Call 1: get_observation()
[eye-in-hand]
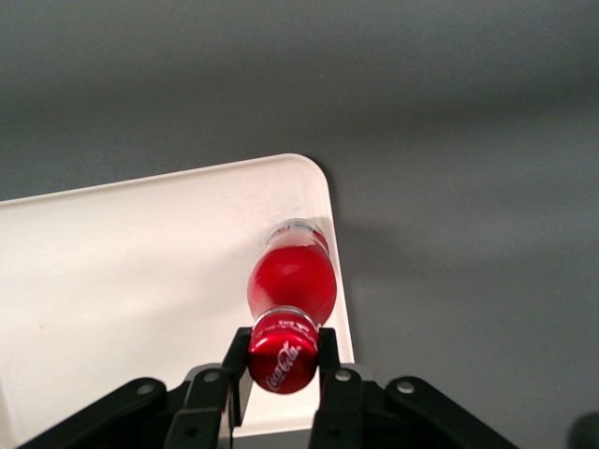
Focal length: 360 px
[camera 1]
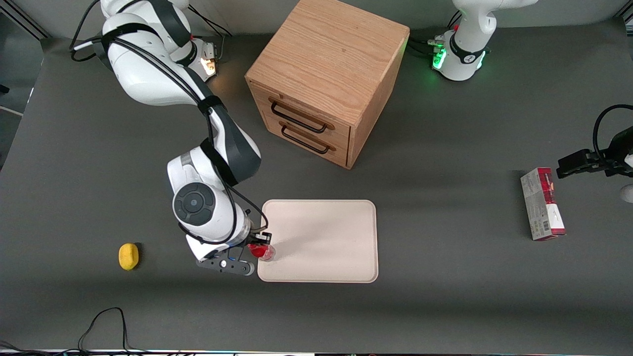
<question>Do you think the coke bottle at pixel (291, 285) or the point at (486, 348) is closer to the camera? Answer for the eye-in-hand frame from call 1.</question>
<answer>The coke bottle at pixel (291, 285).</answer>
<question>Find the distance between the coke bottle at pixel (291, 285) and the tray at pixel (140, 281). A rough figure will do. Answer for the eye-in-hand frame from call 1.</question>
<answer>22 cm.</answer>
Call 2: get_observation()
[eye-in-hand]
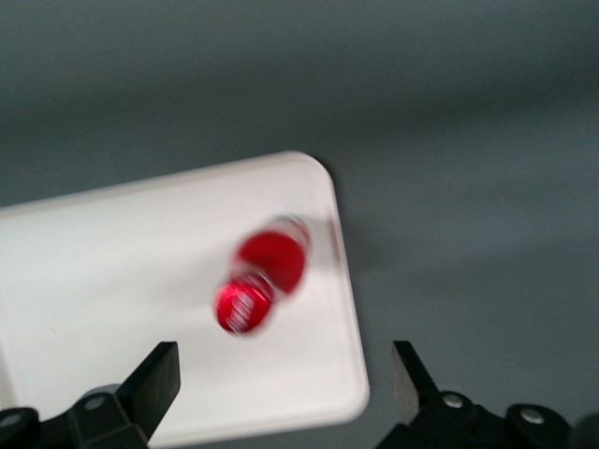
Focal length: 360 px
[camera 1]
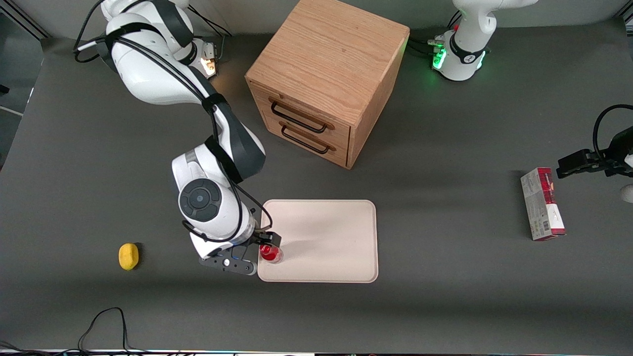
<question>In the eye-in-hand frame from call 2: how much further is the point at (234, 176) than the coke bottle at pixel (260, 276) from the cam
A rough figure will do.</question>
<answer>13 cm.</answer>
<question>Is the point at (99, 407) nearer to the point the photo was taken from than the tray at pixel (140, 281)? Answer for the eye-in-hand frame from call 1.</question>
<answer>Yes.</answer>
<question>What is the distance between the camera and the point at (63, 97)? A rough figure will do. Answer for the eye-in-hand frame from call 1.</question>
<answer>32 cm.</answer>
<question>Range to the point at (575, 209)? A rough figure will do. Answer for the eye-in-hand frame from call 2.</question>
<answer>33 cm.</answer>
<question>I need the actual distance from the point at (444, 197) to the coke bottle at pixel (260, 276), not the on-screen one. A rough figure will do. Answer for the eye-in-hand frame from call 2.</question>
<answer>21 cm.</answer>
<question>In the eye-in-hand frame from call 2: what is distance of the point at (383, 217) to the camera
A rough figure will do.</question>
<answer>34 cm.</answer>
